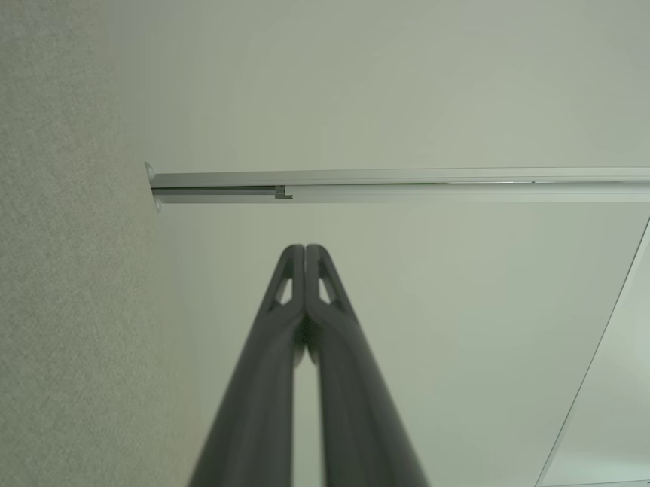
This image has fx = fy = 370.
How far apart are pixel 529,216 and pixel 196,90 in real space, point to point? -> 26.5 in
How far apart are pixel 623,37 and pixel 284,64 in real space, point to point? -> 21.9 in
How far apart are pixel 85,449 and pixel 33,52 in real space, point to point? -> 10.2 in
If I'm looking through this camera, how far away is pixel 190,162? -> 26.7 in
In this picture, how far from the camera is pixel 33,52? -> 8.1 in
